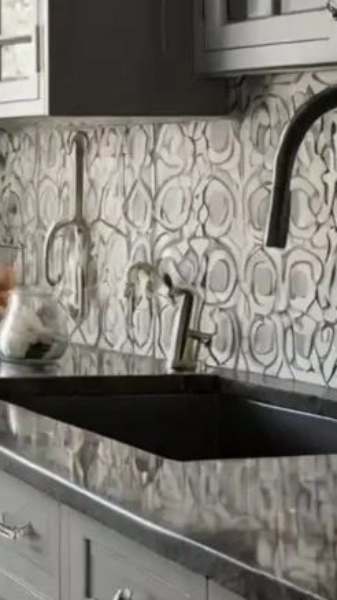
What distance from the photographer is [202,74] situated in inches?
117

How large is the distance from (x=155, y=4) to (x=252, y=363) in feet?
2.19

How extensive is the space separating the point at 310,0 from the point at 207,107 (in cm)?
60

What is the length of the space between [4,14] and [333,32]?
0.96 meters

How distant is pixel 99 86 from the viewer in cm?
304

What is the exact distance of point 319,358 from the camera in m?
2.92

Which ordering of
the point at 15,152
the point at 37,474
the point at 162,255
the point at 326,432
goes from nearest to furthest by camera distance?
the point at 37,474 → the point at 326,432 → the point at 162,255 → the point at 15,152

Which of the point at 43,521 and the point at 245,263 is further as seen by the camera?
the point at 245,263

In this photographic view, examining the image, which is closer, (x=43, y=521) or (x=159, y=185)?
(x=43, y=521)

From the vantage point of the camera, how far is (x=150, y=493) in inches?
80.8

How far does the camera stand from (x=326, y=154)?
113 inches

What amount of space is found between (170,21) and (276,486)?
1193mm

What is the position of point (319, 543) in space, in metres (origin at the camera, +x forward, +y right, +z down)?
(1.78, 0.15, 0.25)

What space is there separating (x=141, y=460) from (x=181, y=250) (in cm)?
112

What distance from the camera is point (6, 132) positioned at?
4091 millimetres

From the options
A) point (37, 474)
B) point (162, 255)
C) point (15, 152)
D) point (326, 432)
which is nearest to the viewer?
point (37, 474)

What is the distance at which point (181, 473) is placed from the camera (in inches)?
85.8

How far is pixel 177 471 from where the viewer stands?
7.19ft

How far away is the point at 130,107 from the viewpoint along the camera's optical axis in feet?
9.94

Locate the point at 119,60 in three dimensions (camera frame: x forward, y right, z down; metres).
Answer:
(3.03, -0.09, -0.42)

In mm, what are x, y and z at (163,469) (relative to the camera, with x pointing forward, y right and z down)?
(2213, -6, 216)

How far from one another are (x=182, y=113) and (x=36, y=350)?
586 mm
